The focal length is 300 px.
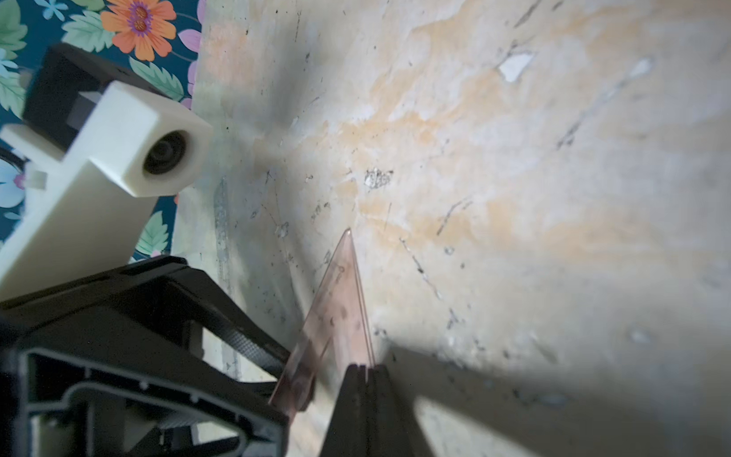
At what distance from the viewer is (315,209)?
12.9 cm

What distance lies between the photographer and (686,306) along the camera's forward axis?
47 millimetres

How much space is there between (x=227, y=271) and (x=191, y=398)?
0.13 m

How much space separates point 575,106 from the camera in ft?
0.19

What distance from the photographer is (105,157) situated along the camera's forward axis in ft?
0.31

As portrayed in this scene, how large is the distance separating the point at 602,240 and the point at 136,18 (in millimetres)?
623

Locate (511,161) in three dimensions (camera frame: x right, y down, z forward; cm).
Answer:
(3.3, -1.4, 6.7)

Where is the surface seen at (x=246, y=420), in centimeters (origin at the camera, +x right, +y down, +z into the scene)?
(-4.0, 6.0, 10.3)

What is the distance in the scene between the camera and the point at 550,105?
0.201 ft

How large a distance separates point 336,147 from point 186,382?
90mm

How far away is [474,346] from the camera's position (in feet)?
0.24

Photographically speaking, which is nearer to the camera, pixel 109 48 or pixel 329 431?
pixel 329 431

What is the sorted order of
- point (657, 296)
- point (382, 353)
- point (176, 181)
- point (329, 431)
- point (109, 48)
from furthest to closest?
point (109, 48), point (176, 181), point (382, 353), point (329, 431), point (657, 296)

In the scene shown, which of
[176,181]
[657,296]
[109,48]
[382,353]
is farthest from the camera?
[109,48]

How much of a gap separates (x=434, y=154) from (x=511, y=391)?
56mm

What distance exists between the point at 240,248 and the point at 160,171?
0.307 ft

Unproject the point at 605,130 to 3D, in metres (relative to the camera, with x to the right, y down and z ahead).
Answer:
(0.045, -0.017, 0.055)

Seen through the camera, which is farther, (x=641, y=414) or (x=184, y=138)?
(x=184, y=138)

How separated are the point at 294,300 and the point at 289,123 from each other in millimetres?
84

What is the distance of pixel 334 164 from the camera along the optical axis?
120 mm

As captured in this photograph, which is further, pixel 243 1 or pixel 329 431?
pixel 243 1

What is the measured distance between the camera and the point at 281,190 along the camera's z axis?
6.15 inches

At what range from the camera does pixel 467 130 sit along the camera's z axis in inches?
2.98
